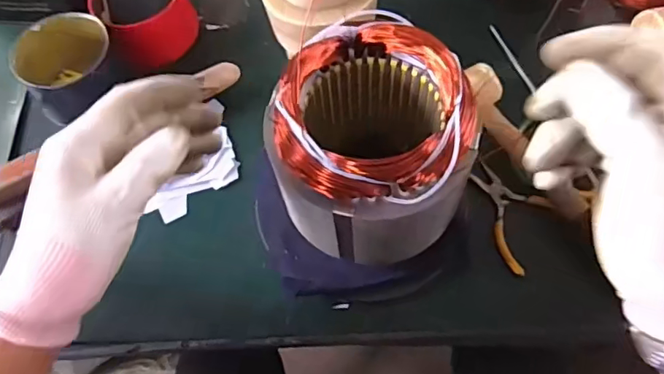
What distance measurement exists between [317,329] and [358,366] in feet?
2.494

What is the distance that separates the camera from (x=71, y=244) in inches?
11.08

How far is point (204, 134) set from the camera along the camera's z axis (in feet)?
1.147

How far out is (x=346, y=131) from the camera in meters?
0.491

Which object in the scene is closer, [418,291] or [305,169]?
[305,169]

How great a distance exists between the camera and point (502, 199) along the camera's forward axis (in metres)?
0.511

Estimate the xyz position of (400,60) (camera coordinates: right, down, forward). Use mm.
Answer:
(52, -97, 409)

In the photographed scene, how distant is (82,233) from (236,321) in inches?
9.51

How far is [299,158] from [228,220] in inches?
7.46

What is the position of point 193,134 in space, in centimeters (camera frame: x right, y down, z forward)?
(-8.9, -3.4, 34.3)

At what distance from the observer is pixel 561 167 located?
10.87 inches

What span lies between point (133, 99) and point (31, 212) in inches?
3.28

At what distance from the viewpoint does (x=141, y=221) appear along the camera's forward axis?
20.62 inches

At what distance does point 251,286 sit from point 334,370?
29.78 inches

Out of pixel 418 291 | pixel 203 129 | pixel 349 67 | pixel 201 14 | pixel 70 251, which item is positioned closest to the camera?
pixel 70 251

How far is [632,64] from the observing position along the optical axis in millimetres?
230

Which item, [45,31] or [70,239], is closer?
[70,239]

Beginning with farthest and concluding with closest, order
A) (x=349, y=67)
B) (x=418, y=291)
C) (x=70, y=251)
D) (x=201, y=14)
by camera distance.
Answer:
(x=201, y=14) > (x=418, y=291) > (x=349, y=67) > (x=70, y=251)

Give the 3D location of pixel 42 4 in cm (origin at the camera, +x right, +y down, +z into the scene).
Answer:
(-34.4, -21.7, 63.3)

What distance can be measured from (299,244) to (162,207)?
148 millimetres

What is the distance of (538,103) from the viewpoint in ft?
0.865

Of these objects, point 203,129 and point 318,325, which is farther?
point 318,325

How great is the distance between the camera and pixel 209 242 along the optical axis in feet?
1.730
